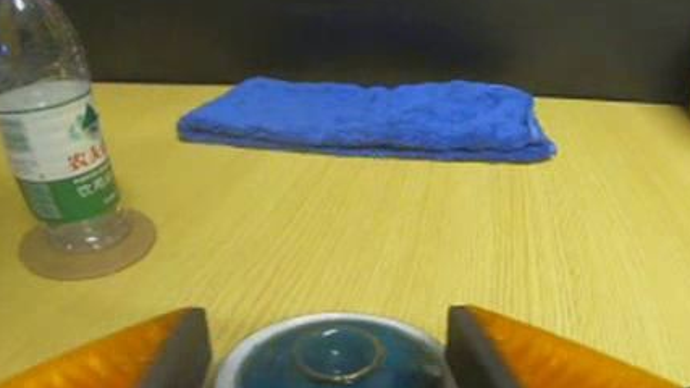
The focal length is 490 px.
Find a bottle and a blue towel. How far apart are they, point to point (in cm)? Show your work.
Bottle: at (31, 52), depth ~ 21.6 cm
Blue towel: at (425, 122), depth ~ 42.1 cm
Difference in the image plane ~ 24.4 cm
Depth difference = 42.1 - 21.6 = 20.5 cm
Total distance = sqrt(difference in the image plane**2 + depth difference**2) = sqrt(24.4**2 + 20.5**2) = 31.9 cm
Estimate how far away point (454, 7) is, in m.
0.463
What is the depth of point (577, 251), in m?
0.260
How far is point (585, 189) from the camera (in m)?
0.325
